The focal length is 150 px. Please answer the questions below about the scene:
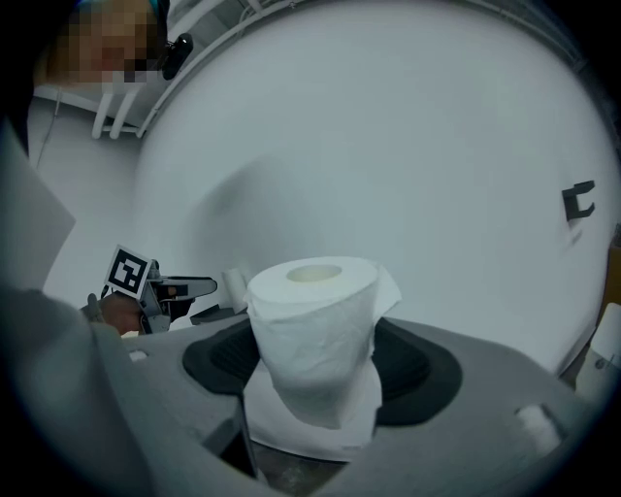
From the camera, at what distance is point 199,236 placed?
1.250 ft

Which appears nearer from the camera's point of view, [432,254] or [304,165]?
[432,254]

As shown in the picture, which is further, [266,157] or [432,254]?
[266,157]

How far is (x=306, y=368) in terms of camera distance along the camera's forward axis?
63 millimetres

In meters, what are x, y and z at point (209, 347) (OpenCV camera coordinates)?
(-0.041, 0.041, 0.044)

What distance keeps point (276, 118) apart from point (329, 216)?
287 mm

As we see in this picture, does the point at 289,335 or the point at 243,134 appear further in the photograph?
the point at 243,134

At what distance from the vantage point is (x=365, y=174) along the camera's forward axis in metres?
0.250

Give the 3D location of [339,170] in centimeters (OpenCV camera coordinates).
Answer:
(5.3, -14.4, 26.2)

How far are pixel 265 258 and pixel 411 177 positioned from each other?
34.1 cm

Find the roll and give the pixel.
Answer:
(312, 331)

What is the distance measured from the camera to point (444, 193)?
20.8cm

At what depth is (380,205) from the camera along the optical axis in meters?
0.246

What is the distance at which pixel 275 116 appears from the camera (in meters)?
0.292

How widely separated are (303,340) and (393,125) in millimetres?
370

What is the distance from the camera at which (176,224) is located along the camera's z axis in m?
0.413

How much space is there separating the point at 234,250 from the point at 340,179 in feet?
0.974

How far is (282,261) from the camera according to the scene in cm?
30.6
